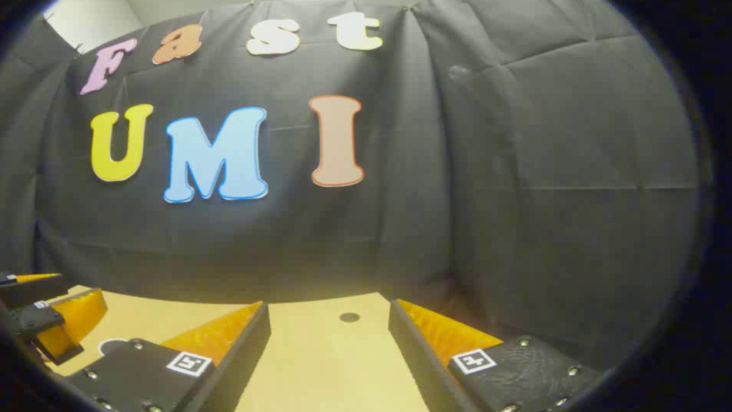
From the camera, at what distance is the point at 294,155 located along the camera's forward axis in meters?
0.666

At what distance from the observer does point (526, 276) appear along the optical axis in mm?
494

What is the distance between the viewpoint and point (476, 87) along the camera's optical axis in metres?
0.590

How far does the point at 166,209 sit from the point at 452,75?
102.2cm

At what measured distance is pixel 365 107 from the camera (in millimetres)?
733

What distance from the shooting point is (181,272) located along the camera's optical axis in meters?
0.584

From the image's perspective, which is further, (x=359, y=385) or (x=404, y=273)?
(x=404, y=273)

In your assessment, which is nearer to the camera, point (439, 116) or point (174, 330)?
point (174, 330)

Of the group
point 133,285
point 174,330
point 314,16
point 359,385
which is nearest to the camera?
point 359,385

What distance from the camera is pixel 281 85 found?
2.145 feet

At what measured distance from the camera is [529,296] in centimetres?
47.4

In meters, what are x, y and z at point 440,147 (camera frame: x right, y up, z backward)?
(0.236, 0.202, -0.726)

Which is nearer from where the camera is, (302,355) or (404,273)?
(302,355)

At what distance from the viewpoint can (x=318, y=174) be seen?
67.1 cm

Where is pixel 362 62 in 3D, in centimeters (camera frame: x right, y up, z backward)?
(0.7, 56.2, -72.9)

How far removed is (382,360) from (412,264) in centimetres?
38.3

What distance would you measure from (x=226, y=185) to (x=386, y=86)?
24.72 inches

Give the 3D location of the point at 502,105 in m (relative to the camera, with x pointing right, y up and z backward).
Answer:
(0.368, 0.288, -0.529)

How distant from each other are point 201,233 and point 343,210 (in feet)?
1.425

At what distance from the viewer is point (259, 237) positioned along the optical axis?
64.7cm

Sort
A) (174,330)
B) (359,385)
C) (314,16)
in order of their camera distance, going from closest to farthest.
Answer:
1. (359,385)
2. (174,330)
3. (314,16)

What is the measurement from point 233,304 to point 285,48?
0.972 meters

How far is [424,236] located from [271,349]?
1.803 feet
